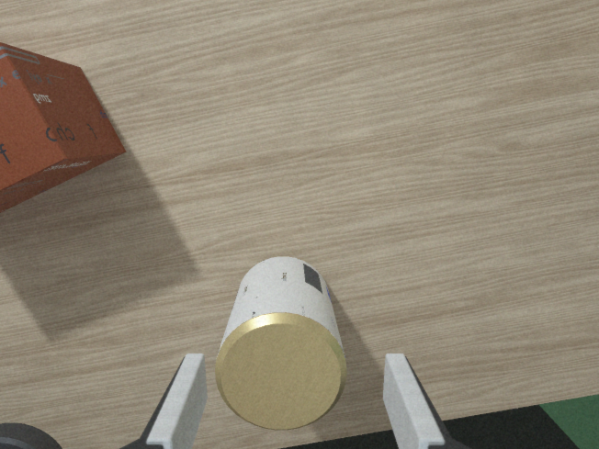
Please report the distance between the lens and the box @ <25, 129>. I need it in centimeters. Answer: Depth: 21.1 centimeters.
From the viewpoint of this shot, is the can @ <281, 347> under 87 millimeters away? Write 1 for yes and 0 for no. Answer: 0
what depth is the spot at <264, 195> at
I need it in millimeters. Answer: 306 millimeters.
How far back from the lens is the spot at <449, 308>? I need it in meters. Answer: 0.332 meters, roughly.
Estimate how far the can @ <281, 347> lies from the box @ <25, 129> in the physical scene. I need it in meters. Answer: Around 0.181 meters.
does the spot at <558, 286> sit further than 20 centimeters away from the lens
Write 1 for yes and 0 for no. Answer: 1
